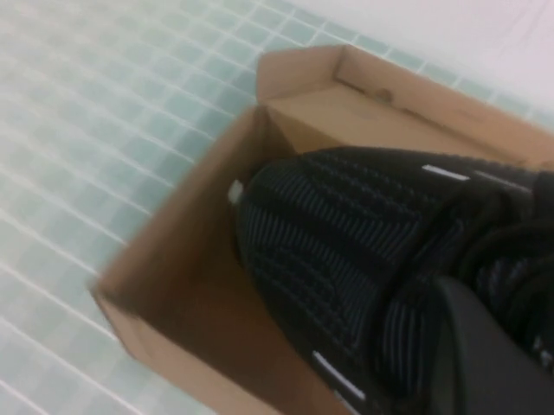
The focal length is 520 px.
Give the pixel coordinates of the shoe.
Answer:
(346, 250)

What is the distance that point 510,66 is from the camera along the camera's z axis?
0.620m

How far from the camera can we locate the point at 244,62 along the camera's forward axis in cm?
67.5

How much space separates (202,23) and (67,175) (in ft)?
0.950

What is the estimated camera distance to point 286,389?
441 mm

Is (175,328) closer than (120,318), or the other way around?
(120,318)

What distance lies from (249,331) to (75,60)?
428 mm

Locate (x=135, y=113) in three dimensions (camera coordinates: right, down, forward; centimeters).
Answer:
(-16.4, -12.4, 62.2)

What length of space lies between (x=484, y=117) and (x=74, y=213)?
44.0 cm

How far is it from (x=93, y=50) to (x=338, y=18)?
32.3 cm

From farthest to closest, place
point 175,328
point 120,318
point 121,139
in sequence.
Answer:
1. point 121,139
2. point 175,328
3. point 120,318

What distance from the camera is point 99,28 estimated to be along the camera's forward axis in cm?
70.3

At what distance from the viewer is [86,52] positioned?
0.676 m

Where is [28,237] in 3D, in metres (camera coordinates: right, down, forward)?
(-0.245, 0.019, 0.528)

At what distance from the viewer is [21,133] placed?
600mm

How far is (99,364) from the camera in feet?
1.509

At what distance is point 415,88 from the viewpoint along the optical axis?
1.892ft

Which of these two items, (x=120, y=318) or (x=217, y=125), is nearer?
(x=120, y=318)
